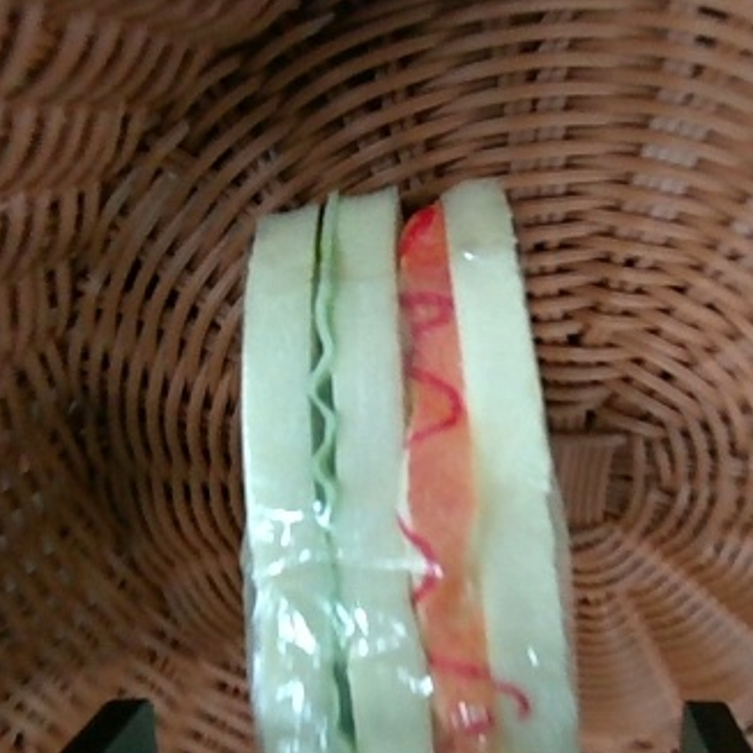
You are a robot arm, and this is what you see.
[request] How much space is there between your fingertips and the sandwich @ (404, 599)?
[1] 2.6 cm
[2] 5.6 cm
[3] 3.8 cm
[4] 1.8 cm
[reply] 3
